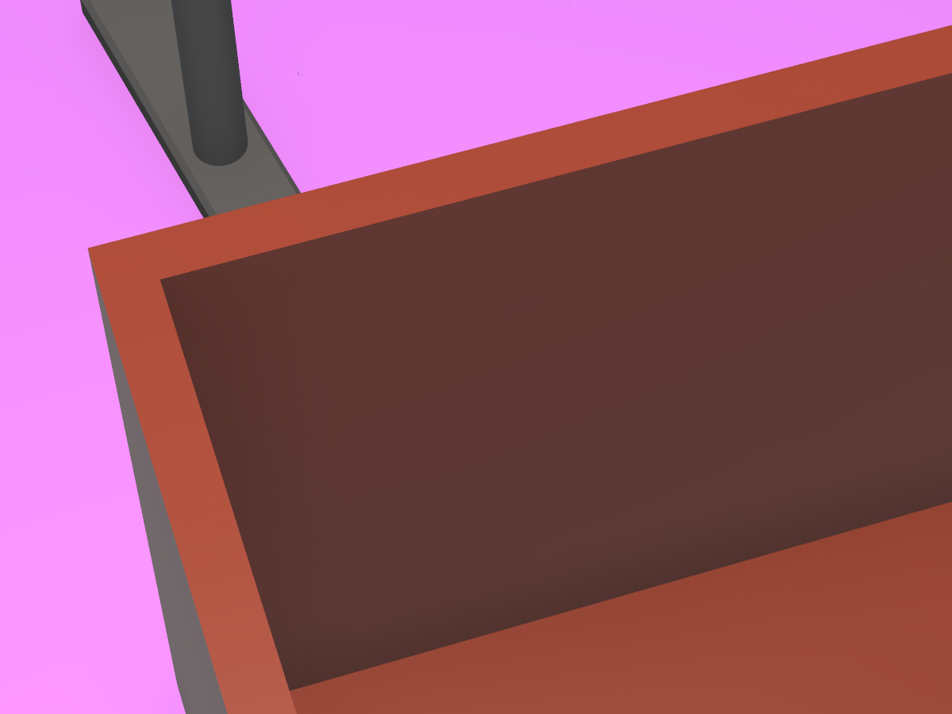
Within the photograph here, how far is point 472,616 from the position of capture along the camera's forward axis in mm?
855

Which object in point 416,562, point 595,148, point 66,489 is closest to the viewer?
point 595,148

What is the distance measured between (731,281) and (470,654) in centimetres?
16.9

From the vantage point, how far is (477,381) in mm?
751

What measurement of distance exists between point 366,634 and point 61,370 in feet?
0.482

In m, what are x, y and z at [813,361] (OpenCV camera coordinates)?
(0.091, 0.001, 0.795)

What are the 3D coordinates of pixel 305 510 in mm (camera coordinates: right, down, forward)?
(-45, 40, 777)

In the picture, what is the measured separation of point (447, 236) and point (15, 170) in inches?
12.14

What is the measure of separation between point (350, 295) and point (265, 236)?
0.105 ft

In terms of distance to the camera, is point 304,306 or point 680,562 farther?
point 680,562

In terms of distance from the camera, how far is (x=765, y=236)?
0.737 metres

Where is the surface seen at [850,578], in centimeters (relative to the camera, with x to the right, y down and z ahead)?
(11.1, 6.6, 87.6)

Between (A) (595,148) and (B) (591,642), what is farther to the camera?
(B) (591,642)

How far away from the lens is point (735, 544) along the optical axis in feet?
2.851

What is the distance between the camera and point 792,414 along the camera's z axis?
32.12 inches

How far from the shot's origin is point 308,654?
84.3cm

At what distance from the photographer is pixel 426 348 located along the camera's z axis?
0.731 m

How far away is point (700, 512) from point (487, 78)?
20.5cm

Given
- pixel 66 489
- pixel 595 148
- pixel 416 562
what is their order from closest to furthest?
pixel 595 148
pixel 416 562
pixel 66 489

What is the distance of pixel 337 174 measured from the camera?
3.160 ft

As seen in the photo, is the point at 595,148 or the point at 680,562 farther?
the point at 680,562

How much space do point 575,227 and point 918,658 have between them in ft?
0.724

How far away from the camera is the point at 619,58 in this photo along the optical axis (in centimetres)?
98.9
